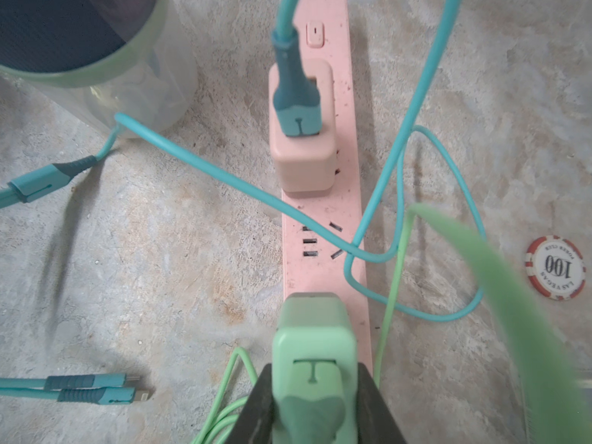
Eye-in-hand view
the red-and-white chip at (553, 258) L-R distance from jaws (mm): 169 right
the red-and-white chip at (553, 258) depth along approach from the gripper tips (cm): 9
